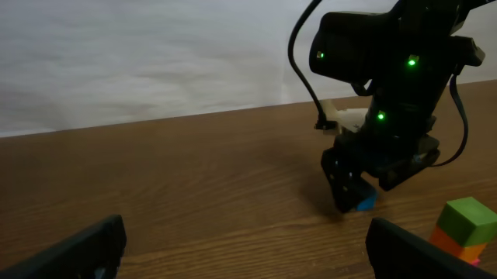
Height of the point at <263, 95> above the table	27 millimetres
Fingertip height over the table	180 millimetres
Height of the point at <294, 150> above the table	0 millimetres
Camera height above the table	259 millimetres
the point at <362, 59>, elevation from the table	205 millimetres
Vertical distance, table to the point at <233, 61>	122 millimetres
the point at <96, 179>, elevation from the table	0 millimetres
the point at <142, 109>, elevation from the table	28 millimetres
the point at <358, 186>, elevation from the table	65 millimetres
